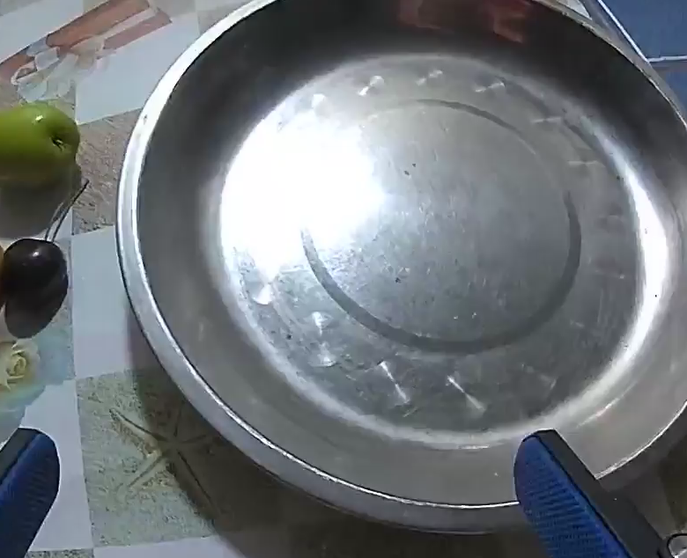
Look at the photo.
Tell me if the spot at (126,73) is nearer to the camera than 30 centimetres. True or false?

true

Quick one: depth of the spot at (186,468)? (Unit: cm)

about 16.8 centimetres

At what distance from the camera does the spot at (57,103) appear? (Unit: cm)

about 23.4 centimetres

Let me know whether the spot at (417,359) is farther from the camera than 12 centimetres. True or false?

true

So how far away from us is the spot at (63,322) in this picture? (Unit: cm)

about 18.7 centimetres

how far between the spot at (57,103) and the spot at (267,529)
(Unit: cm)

about 22.0 centimetres

